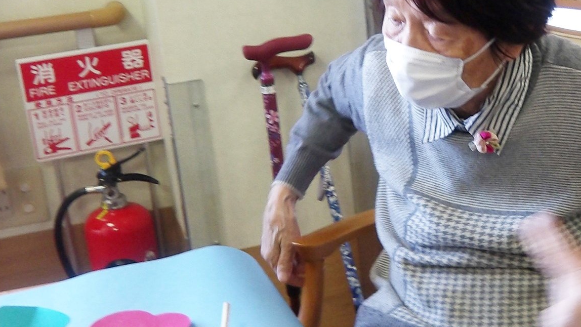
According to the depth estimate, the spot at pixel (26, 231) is 11.9 ft from the camera.
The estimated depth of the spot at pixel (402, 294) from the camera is 7.8 ft.
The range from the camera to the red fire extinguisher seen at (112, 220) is 11.2 ft.
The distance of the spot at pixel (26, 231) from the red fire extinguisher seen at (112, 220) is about 1.2 ft.
